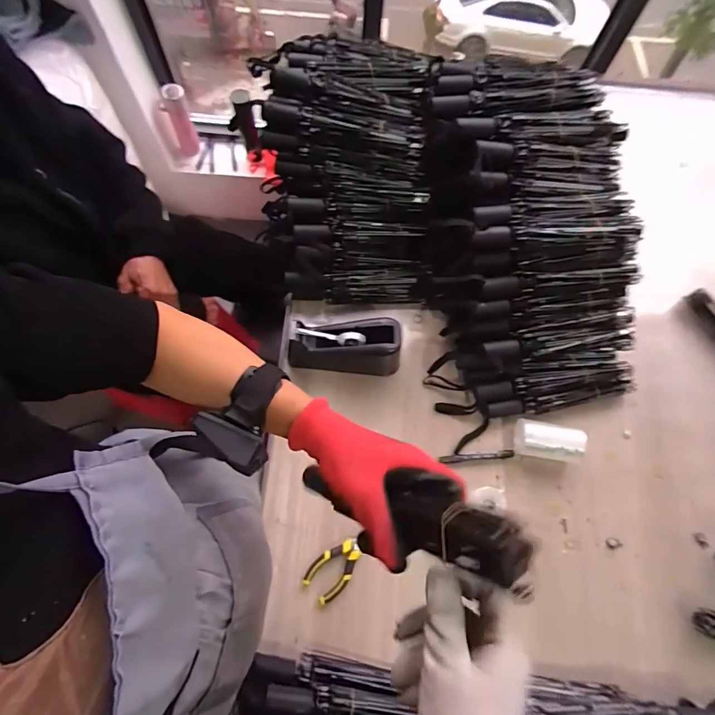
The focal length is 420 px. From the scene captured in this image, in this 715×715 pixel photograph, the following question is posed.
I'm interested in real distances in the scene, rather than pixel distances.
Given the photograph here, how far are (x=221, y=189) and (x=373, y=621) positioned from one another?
1.38 meters

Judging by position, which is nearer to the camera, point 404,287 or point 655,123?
point 404,287

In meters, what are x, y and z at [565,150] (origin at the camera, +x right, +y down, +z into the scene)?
(0.333, -0.331, 0.677)

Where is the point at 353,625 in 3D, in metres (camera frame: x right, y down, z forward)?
(-0.005, 0.403, 0.636)

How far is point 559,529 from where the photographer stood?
702mm

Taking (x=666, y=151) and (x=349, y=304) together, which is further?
(x=666, y=151)

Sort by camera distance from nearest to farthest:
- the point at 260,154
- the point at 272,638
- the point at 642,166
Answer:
the point at 272,638
the point at 642,166
the point at 260,154

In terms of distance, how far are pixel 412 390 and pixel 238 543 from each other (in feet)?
1.47

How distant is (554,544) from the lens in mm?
697

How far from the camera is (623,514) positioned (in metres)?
0.73

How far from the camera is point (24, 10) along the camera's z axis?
36.86 inches

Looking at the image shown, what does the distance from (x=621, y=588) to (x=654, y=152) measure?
0.90 metres

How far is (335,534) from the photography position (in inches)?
26.92

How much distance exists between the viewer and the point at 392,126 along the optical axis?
0.73 m

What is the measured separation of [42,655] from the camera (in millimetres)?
189

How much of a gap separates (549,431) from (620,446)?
0.569ft

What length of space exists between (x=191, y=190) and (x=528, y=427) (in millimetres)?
1355

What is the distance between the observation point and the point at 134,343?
41.6 centimetres

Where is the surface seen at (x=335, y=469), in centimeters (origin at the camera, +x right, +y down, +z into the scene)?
(-1.7, 8.5, 31.9)

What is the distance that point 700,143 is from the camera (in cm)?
98.0

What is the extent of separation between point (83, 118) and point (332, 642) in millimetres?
967

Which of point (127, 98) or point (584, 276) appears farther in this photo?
point (127, 98)

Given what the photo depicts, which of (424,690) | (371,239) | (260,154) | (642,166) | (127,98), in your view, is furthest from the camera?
(260,154)
